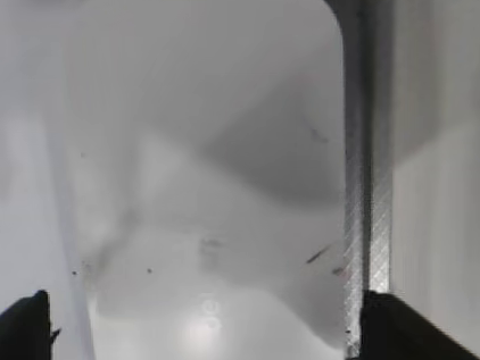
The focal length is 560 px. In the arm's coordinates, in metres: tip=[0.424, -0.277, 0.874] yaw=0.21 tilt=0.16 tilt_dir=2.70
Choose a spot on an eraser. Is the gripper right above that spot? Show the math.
Eraser: pixel (212, 247)
Spot straight below the gripper: (210, 289)
Gap right in the image ≈ 0.000 m
Gap up in the image ≈ 0.011 m
Image right, in the arm's axes = (cos(yaw), sin(yaw)) = (cos(0.21), sin(0.21)) = (0.978, 0.208)
Image up, in the arm's axes = (-sin(yaw), cos(yaw)) = (-0.208, 0.978)
Move = gap right * image right + gap up * image up = 0.000 * (0.978, 0.208) + 0.011 * (-0.208, 0.978) = (-0.002, 0.011) m
Goal = tip + move = (0.424, -0.277) + (-0.002, 0.011) = (0.422, -0.266) m
Length of the move = sqrt((-0.002)^2 + 0.011^2) = 0.011 m
Lined up (within 0.02 m)? 0.011 < 0.02, so yes
